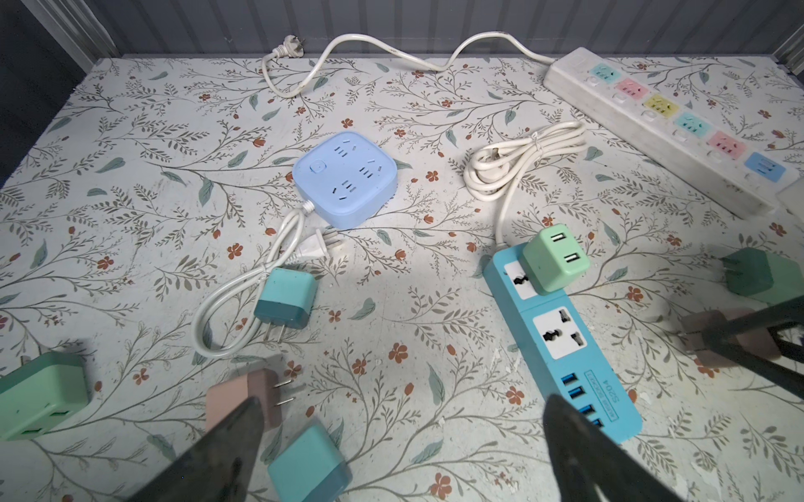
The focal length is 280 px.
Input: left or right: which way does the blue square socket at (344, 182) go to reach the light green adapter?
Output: right
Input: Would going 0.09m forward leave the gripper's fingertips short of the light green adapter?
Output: Yes
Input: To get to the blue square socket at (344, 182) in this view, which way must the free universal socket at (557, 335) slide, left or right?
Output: left
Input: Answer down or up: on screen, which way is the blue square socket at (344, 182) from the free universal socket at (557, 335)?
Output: up
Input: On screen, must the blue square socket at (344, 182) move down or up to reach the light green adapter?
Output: down
